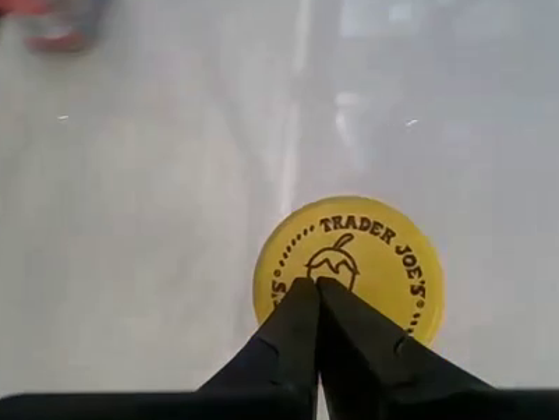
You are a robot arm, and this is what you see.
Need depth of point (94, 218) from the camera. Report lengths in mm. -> about 244 millimetres
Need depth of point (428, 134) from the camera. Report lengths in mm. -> about 238 millimetres
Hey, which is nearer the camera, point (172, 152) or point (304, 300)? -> point (304, 300)
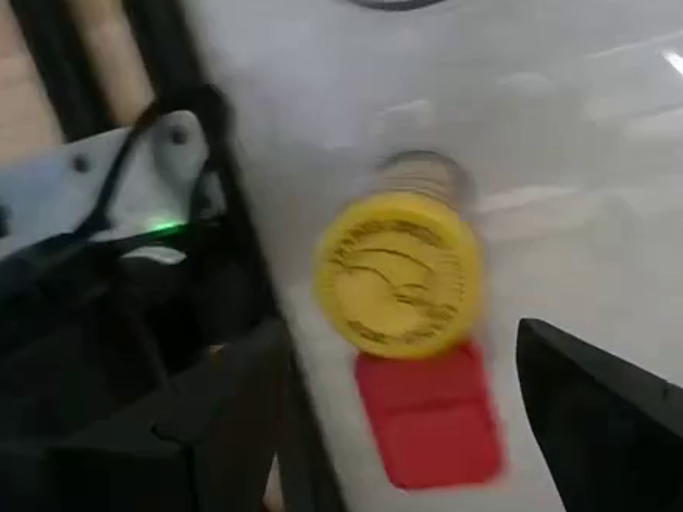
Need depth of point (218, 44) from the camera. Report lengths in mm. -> about 238 millimetres
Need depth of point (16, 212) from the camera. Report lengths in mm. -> about 271 millimetres
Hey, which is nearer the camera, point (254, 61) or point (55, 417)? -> point (55, 417)
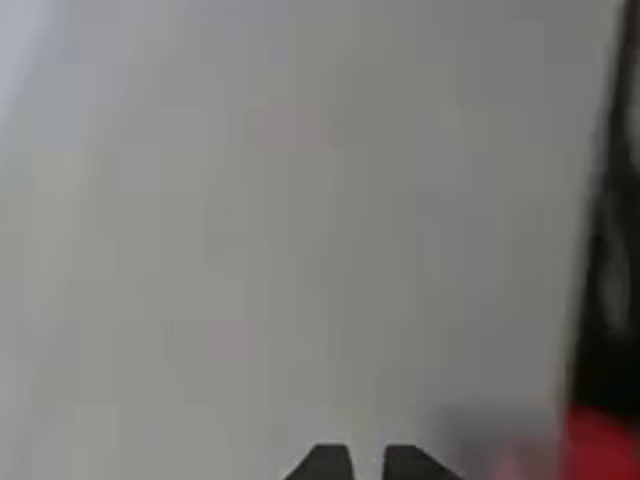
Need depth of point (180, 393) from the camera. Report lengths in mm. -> about 337 millimetres
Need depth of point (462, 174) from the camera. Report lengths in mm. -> about 440 millimetres
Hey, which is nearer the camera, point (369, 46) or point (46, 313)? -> point (46, 313)
